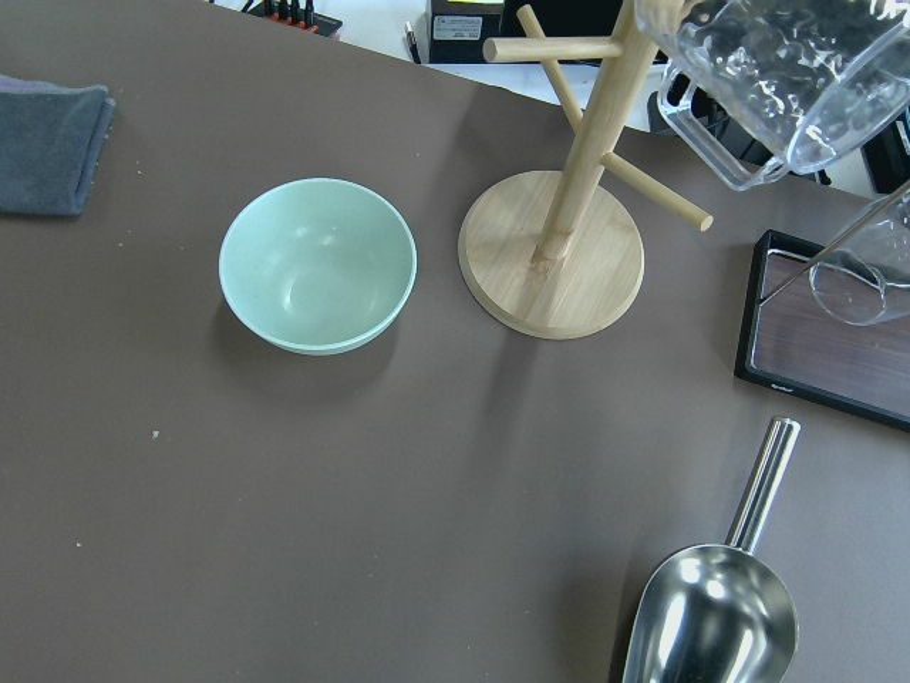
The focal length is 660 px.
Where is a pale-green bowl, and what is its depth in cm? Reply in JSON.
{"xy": [317, 263], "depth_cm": 50.1}
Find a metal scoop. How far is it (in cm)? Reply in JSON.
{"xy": [715, 619], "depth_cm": 41.9}
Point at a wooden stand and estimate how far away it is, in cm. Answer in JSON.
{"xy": [550, 255], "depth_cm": 51.3}
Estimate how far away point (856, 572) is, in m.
0.46
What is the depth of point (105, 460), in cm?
44.8
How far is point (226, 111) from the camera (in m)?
0.56
